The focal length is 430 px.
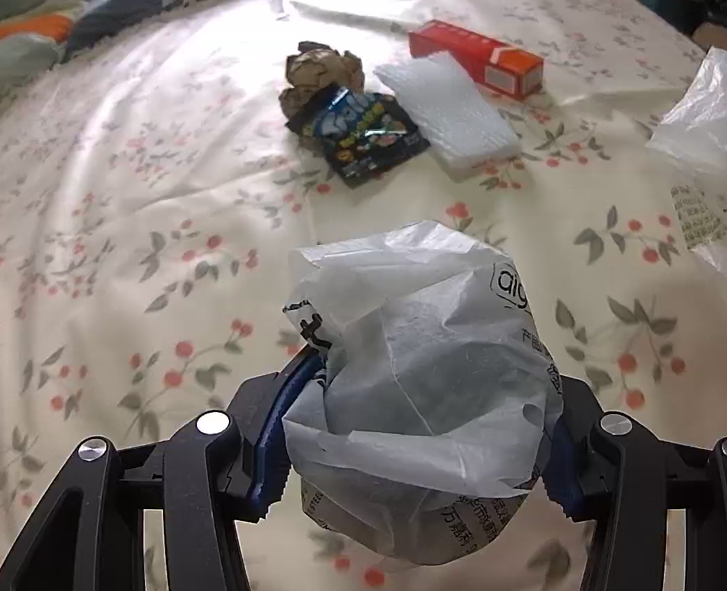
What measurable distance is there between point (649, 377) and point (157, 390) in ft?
0.935

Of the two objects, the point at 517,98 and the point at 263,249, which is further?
the point at 517,98

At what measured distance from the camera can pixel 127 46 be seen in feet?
1.992

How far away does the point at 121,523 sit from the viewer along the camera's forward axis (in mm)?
64

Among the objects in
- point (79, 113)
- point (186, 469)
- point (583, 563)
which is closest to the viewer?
point (186, 469)

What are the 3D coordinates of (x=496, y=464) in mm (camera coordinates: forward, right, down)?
(71, 23, 31)

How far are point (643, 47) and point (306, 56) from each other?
409 mm

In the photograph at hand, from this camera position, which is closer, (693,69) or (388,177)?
(388,177)

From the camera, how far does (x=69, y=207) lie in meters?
0.358

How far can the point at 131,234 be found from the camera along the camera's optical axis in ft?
1.042

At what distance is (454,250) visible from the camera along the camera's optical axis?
10.2 cm

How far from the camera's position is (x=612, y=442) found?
69 millimetres

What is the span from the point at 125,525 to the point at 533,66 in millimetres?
397

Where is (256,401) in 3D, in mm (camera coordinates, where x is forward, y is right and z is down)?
(95, -25, 25)

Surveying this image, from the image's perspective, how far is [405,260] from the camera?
10.0 cm

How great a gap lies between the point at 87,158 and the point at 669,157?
1.730 ft

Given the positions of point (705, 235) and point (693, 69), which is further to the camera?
point (693, 69)

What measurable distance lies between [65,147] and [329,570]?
553mm

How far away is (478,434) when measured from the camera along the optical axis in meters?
0.075

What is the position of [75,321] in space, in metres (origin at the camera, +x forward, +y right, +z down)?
(0.276, -0.224, 0.028)

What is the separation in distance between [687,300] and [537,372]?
20.6 cm

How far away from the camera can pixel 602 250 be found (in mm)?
241

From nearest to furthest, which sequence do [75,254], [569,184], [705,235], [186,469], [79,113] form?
[186,469] → [705,235] → [569,184] → [75,254] → [79,113]
